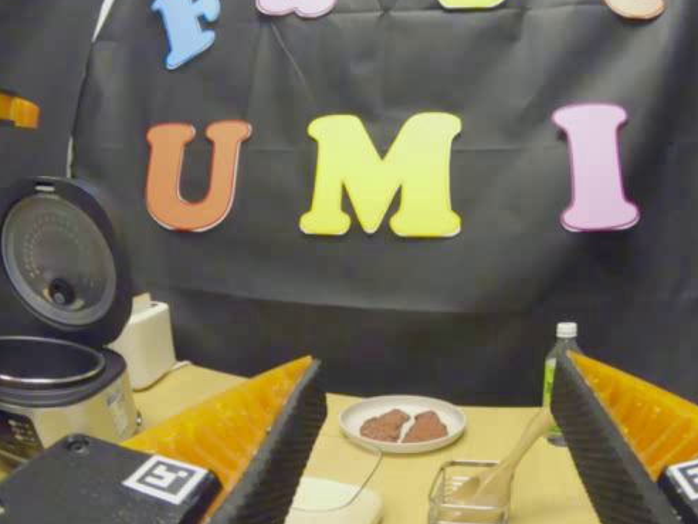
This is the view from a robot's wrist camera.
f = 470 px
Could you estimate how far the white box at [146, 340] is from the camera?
~0.844 meters
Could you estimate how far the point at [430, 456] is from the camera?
~0.621 meters
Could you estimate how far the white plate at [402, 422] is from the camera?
~0.723 meters
